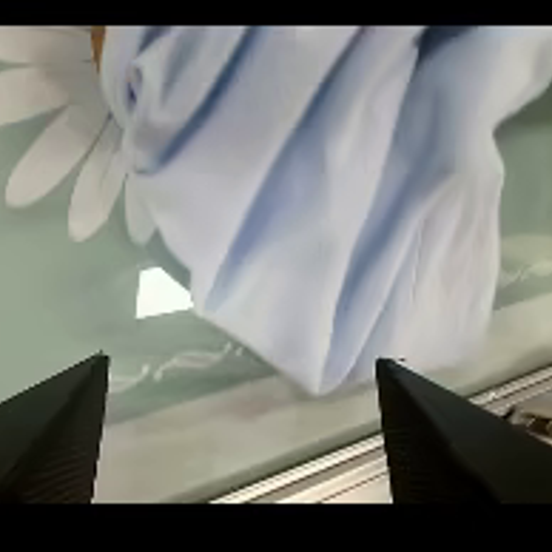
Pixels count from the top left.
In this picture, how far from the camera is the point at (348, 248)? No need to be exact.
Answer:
28 cm
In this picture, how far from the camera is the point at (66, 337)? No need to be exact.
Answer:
22 cm
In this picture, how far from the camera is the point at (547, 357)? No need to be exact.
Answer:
42 cm
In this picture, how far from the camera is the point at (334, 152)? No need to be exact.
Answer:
25 cm
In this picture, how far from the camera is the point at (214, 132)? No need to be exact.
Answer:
22 cm
